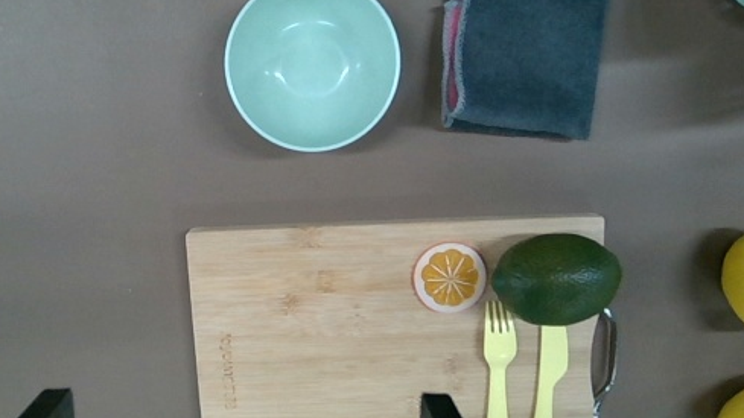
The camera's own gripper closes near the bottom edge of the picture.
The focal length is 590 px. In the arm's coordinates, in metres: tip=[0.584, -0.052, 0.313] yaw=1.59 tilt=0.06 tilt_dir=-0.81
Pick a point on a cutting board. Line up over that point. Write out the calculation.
Cutting board: pixel (318, 345)
Where the gripper would land: (292, 206)
Error right in the image ≈ 0.021 m
Error up in the image ≈ -0.114 m
Image right, in the arm's axes = (cos(yaw), sin(yaw)) = (cos(1.59), sin(1.59)) = (-0.019, 1.000)
Image up, in the arm's axes = (-sin(yaw), cos(yaw)) = (-1.000, -0.019)
Move = error right × image right + error up × image up = 0.021 × (-0.019, 1.000) + (-0.114) × (-1.000, -0.019) = (0.114, 0.023) m
Goal = tip + move = (0.584, -0.052) + (0.114, 0.023) = (0.698, -0.029) m
Distance to move = √(0.114² + 0.023²) = 0.116 m
Lined up already (within 0.02 m)? 0.116 ≥ 0.02, so no
